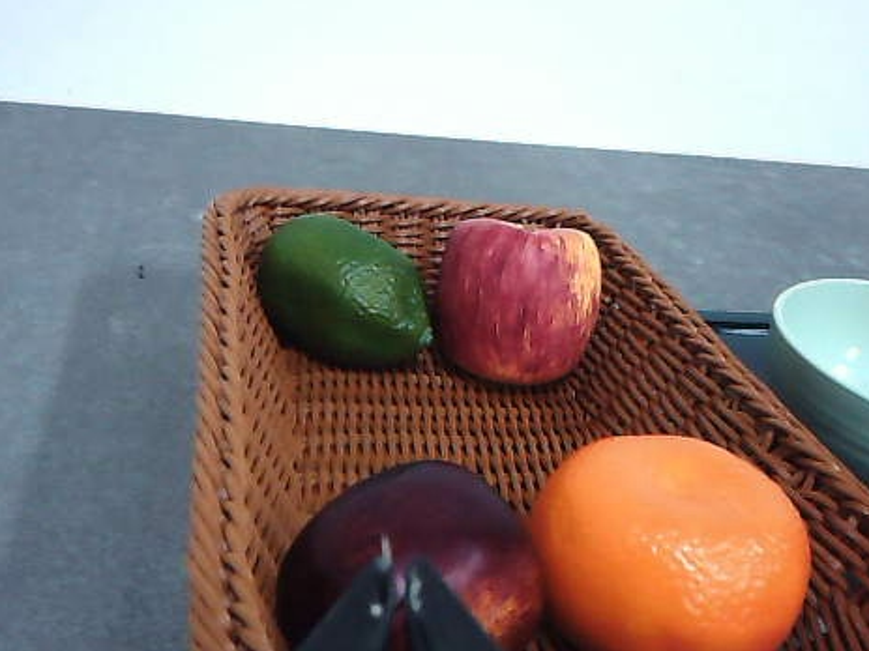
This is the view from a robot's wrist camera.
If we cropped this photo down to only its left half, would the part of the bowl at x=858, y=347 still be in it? no
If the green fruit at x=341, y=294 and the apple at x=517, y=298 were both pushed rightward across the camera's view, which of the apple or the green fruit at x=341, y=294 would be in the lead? the apple
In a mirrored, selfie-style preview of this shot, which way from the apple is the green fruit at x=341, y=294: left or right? right
